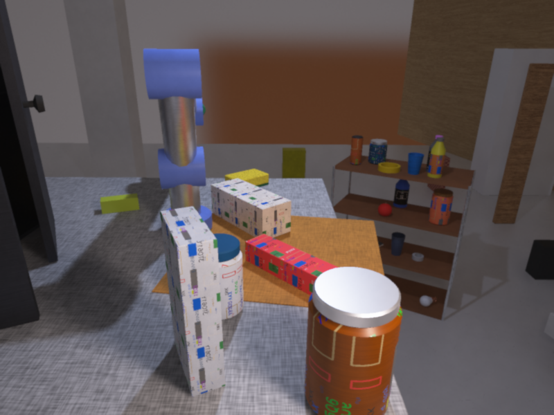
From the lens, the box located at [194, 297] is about 37.6 centimeters away.
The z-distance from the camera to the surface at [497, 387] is 148.4 centimeters.
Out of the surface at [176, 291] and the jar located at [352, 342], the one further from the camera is the surface at [176, 291].
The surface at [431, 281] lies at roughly 216.1 centimeters from the camera.
